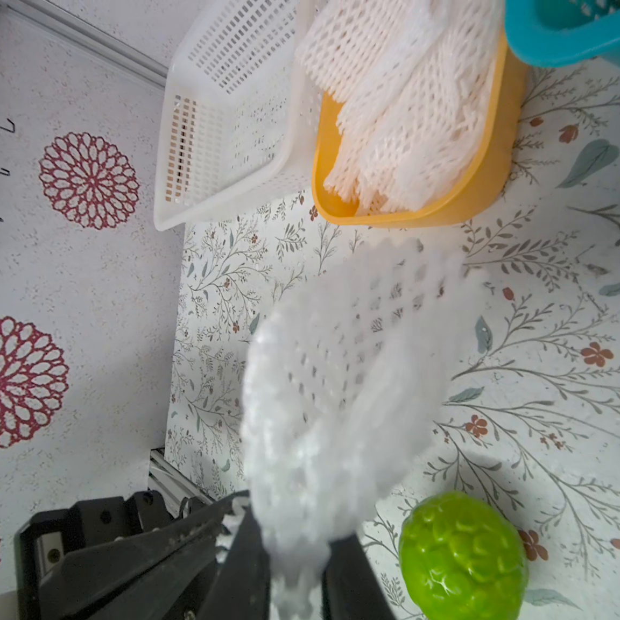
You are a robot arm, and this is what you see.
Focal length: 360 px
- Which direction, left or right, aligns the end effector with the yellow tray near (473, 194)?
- Hmm, right.
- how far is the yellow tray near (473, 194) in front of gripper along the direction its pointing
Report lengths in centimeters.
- I'd say 19.5 centimeters.
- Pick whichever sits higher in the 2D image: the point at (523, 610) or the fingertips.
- In the 2D image, the fingertips appear higher than the point at (523, 610).
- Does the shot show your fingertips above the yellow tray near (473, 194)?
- No.
